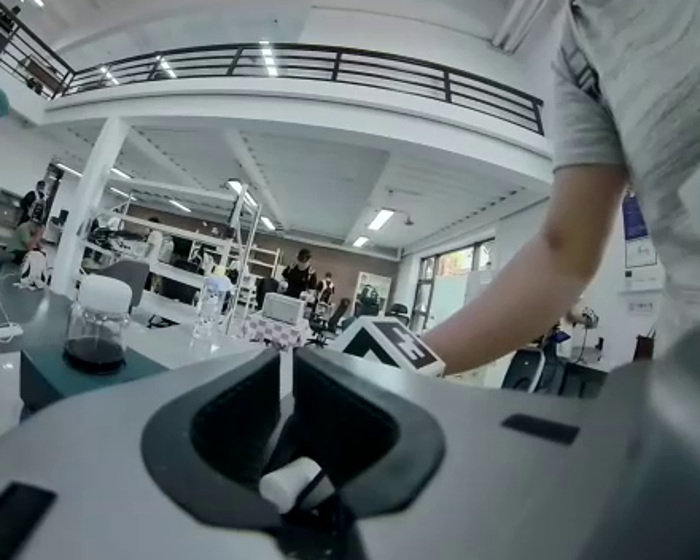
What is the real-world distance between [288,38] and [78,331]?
611.9 centimetres

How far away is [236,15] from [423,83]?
4.35 metres

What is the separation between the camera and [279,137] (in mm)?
2500

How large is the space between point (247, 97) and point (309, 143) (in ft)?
3.26

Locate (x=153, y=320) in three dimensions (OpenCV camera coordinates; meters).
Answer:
(-2.882, 0.755, 2.893)

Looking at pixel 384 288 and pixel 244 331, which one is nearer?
pixel 244 331

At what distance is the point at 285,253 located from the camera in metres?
5.19

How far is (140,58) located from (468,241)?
6205 mm

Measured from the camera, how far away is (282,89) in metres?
1.69

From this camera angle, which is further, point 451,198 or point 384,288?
point 384,288

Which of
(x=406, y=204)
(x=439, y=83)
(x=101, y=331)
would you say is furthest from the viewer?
(x=406, y=204)

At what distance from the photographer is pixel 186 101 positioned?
1651 millimetres

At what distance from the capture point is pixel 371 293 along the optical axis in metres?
5.87

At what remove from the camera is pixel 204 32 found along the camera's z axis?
9.460ft

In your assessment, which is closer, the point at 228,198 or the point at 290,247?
the point at 228,198

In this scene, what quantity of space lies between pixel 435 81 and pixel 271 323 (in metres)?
3.24

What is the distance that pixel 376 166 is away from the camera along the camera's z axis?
2952 mm

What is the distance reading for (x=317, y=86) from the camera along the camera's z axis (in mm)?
1736

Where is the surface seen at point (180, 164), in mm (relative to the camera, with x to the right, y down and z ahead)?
(-3174, -2151, 3456)

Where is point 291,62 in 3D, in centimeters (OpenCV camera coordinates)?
(-53.0, -246.4, 200.2)

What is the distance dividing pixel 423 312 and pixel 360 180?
3.58 metres

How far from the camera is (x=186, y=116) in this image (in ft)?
5.50

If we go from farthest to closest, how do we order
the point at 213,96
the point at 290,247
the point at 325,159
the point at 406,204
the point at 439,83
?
the point at 290,247, the point at 406,204, the point at 325,159, the point at 439,83, the point at 213,96
